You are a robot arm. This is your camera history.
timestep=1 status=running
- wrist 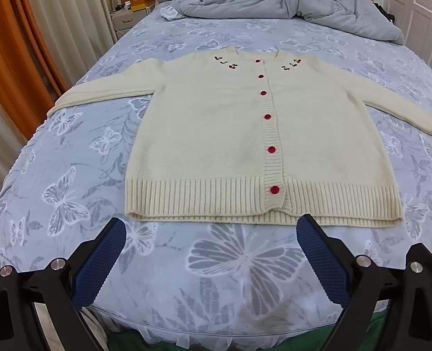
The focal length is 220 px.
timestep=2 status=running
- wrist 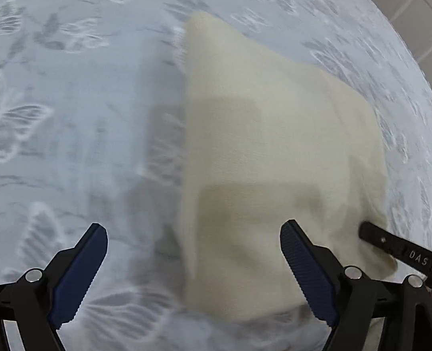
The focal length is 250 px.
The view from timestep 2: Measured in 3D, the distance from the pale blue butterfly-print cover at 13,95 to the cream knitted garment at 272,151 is 26 cm.
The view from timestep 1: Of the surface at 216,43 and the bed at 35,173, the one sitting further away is the surface at 216,43.
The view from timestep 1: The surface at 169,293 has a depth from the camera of 24 cm.
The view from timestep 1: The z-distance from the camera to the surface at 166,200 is 32 cm.
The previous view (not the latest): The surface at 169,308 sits 23 cm from the camera.
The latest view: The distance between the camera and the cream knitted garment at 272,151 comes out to 18 cm.
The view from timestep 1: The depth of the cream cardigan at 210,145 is 38 cm.
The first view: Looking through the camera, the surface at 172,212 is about 31 cm away.
